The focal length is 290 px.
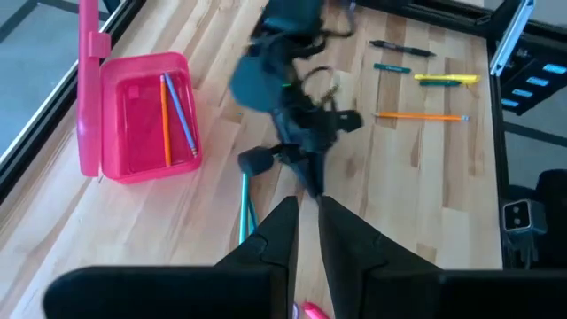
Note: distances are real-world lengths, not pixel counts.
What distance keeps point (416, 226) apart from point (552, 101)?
2.042m

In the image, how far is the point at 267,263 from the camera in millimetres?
60

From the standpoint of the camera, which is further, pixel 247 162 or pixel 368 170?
pixel 368 170

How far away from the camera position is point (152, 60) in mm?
483

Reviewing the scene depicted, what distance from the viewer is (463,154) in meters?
0.506

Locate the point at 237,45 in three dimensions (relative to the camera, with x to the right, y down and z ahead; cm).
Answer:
(-9.3, -22.8, 56.2)

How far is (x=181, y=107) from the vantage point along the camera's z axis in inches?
19.06

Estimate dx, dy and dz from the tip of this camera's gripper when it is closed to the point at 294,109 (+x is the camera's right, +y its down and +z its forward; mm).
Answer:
(1, -83, 239)

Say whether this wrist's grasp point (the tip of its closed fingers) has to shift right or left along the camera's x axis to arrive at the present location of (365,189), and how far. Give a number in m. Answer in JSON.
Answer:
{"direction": "right", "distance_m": 0.118}

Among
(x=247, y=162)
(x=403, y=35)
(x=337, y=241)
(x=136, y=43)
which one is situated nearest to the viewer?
(x=337, y=241)

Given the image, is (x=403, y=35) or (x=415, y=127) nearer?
(x=415, y=127)

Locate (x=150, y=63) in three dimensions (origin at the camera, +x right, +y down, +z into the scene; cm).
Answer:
(-22.9, -16.7, 48.3)

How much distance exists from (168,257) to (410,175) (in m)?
0.393

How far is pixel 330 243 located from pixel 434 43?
0.676 m

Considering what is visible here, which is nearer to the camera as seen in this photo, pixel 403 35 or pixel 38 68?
pixel 403 35

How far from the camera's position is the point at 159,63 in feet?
1.594

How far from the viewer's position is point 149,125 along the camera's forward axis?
469mm

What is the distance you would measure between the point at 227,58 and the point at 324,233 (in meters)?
0.517

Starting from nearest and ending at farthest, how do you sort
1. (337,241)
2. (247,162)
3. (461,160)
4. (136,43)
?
(337,241) < (247,162) < (461,160) < (136,43)

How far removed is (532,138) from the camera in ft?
5.408

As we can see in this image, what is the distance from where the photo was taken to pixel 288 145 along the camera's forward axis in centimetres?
38.6

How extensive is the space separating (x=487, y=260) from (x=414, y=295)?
0.498 m

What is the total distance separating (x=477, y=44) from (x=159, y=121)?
68.0 centimetres

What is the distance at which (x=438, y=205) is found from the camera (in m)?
0.460

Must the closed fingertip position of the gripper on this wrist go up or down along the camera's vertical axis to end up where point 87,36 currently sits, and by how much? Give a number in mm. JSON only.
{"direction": "up", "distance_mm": 167}

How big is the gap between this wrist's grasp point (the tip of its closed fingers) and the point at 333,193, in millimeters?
350

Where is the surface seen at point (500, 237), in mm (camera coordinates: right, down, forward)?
(340, 118, 448)
